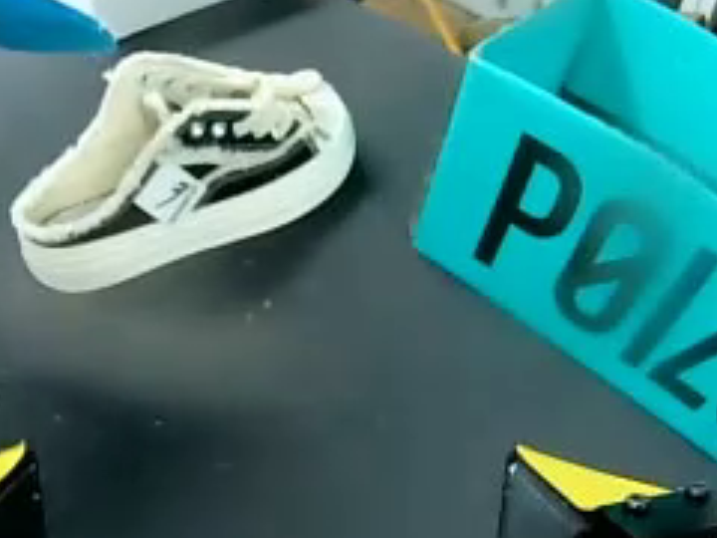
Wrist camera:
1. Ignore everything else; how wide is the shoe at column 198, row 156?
I'd estimate 0.140m.
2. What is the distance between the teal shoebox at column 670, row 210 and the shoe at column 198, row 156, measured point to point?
Roughly 0.278m.
